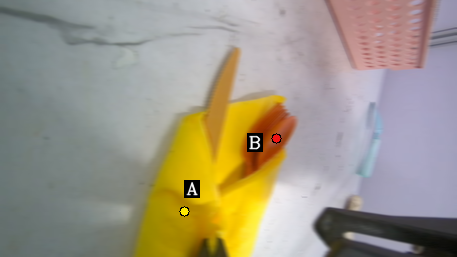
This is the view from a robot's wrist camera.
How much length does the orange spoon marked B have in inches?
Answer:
1.8
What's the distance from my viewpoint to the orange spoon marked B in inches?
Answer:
5.2
